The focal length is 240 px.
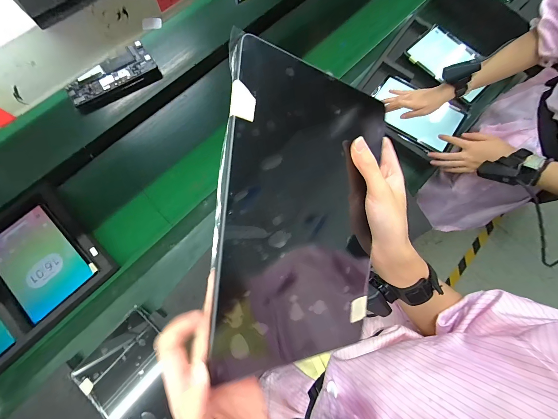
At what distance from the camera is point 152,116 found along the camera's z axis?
694 millimetres

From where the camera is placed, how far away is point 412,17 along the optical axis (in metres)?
0.837

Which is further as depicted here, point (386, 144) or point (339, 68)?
point (339, 68)

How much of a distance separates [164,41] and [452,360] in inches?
38.68

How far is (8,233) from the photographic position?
23.23 inches

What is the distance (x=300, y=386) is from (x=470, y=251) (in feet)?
4.971

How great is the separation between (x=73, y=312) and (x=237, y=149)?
0.626 metres

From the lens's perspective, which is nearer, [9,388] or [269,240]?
[269,240]

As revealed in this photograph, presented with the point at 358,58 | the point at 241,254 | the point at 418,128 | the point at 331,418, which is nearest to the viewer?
the point at 241,254

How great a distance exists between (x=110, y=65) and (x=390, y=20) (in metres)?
1.005

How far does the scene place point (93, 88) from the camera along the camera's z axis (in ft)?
2.360

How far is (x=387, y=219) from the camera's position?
0.237 meters

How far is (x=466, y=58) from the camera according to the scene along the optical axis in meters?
0.840

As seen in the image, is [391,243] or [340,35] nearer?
[391,243]

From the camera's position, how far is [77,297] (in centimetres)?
54.9

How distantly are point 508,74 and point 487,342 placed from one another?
2.768 ft

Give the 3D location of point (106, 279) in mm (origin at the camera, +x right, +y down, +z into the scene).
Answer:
(-394, 159, 557)

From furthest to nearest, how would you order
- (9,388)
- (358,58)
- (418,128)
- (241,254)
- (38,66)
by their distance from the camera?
1. (418,128)
2. (358,58)
3. (9,388)
4. (38,66)
5. (241,254)

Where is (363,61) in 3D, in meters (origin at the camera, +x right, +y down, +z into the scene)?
(0.276, -0.479, 0.796)

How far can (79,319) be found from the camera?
0.542 m

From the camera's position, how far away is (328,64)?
0.814 metres

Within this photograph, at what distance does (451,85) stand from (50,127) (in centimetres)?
110.1

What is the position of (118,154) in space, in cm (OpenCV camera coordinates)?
(-43.9, -15.1, 67.1)
